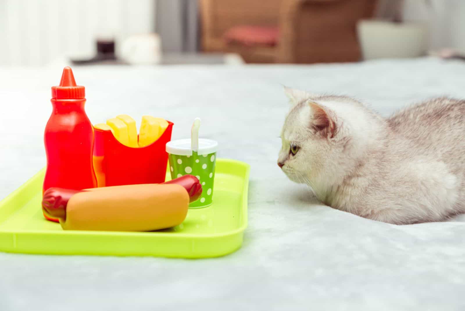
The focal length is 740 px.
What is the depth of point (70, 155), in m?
0.705
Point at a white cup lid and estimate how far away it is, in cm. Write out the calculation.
Pixel: (187, 148)
Edges: (166, 147), (217, 146)
Size in pixels = √((217 - 166)² + (147 - 146)²) = 51 px
True size ≈ 5.3 cm
Depth = focal length · true size / size in pixels = 740 · 5.3 / 51 = 76.9 cm
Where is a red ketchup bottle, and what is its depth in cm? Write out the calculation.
Pixel: (69, 138)
Edges: (57, 220), (67, 67)
Size in pixels = √((67 - 57)² + (220 - 67)²) = 153 px
True size ≈ 14.7 cm
Depth = focal length · true size / size in pixels = 740 · 14.7 / 153 = 71.1 cm
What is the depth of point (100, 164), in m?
0.760
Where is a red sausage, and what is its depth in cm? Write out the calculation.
Pixel: (62, 196)
Edges: (41, 203), (201, 185)
Size in pixels = √((201 - 41)² + (203 - 185)²) = 161 px
True size ≈ 13.9 cm
Depth = focal length · true size / size in pixels = 740 · 13.9 / 161 = 63.9 cm
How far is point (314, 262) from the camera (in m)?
0.630
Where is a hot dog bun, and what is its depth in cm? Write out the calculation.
Pixel: (127, 208)
Edges: (60, 219), (188, 202)
Size in pixels = √((188 - 60)² + (219 - 202)²) = 129 px
True size ≈ 11.4 cm
Depth = focal length · true size / size in pixels = 740 · 11.4 / 129 = 65.4 cm
